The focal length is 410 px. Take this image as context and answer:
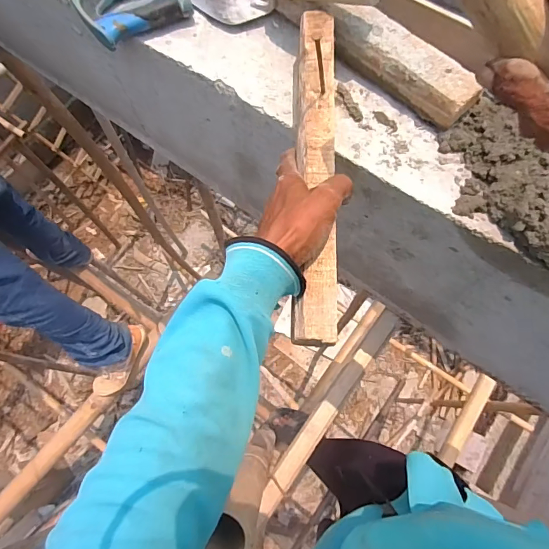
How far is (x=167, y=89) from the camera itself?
0.585 meters

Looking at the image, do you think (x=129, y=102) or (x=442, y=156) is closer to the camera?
(x=442, y=156)

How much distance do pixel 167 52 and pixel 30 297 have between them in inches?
32.04

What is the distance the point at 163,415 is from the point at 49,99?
6.921 ft

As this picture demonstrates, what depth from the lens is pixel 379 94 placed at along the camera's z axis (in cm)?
48.4

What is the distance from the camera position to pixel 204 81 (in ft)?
1.654

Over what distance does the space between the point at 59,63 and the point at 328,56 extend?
614 millimetres

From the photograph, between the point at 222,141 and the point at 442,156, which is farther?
the point at 222,141

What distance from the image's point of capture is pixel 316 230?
1.099ft

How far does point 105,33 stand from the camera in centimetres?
47.8

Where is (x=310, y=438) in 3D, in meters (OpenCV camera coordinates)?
(0.057, 0.272, 0.698)

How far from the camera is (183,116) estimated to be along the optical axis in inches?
24.48

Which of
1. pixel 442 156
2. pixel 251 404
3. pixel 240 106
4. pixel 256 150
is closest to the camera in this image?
pixel 251 404

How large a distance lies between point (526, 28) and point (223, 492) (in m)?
0.363

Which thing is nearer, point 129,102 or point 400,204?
point 400,204

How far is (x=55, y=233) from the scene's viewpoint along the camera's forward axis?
1387 millimetres

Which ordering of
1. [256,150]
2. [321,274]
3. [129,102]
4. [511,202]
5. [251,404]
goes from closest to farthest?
[251,404]
[321,274]
[511,202]
[256,150]
[129,102]

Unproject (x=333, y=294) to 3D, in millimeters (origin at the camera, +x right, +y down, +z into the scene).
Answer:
(50, 17, 359)

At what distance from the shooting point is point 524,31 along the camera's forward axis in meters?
0.231

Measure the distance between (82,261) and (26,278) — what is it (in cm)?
51.6

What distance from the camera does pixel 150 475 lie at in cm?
25.7

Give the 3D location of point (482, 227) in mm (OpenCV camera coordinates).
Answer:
(213, -50, 428)

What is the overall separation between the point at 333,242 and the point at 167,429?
0.687 ft
